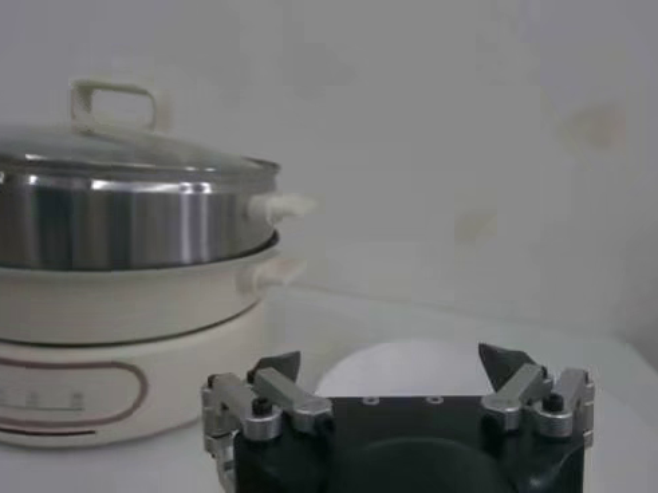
Query: How far does the spot at <654, 260> lie from the point of view of this shot? [centimetres] Number only.
Result: 62.6
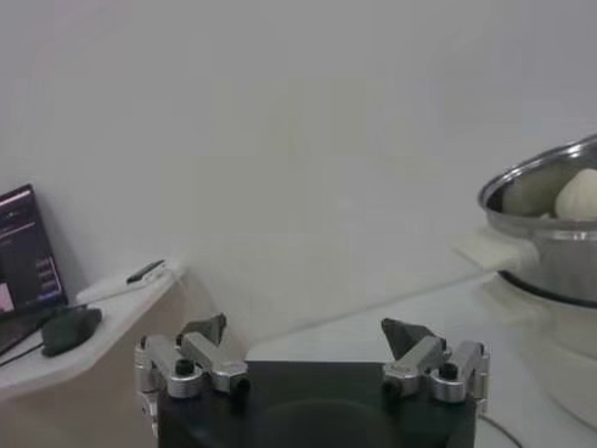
Query: How far does the spot at <127, 17> lie from the point of view of this shot? [centimetres] Number only.
Result: 69.8
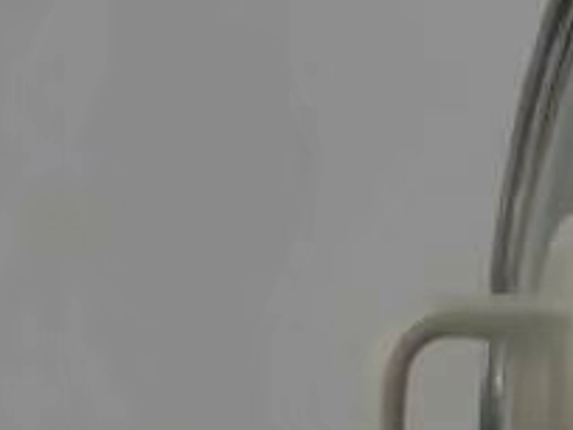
Query: How far does the spot at <242, 259> lie from the point of view of this shot? [centimetres] Number only.
Result: 50.5
